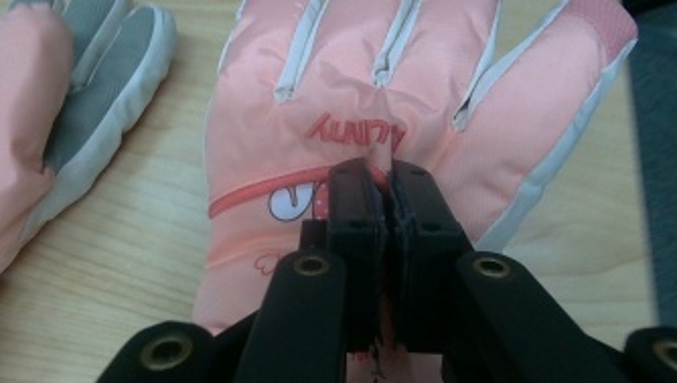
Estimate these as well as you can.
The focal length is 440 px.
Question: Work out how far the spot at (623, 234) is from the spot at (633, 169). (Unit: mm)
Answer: Around 38 millimetres

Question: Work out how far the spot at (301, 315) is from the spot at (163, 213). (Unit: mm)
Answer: Around 149 millimetres

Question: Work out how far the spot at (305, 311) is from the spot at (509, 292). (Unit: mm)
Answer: Around 30 millimetres

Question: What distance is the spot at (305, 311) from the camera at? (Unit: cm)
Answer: Around 6.2 centimetres

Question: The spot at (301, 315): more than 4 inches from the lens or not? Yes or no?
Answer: No

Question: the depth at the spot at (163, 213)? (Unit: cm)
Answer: Around 19.2 centimetres

